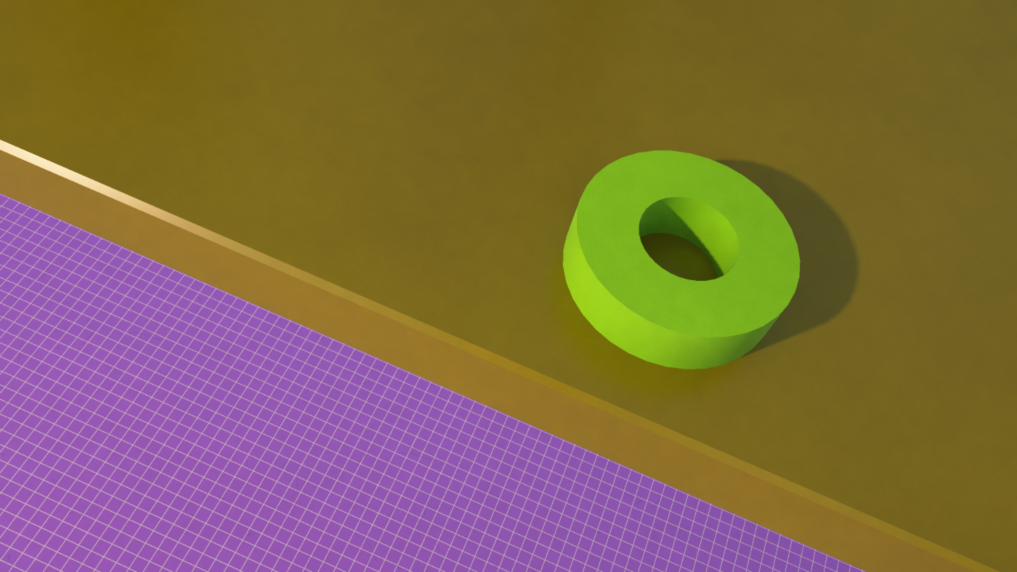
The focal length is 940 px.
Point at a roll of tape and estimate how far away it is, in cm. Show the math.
Location: (662, 299)
Opposite edges: (575, 214), (785, 307)
Apparent size = sqrt((785 - 575)**2 + (307 - 214)**2) = 230 px
Real size ~ 6.8 cm
Distance from the camera = focal length * real size / apparent size = 940 * 6.8 / 230 = 27.8 cm
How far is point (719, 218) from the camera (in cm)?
29.7
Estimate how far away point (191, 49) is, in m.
0.32
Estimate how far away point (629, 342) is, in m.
0.28
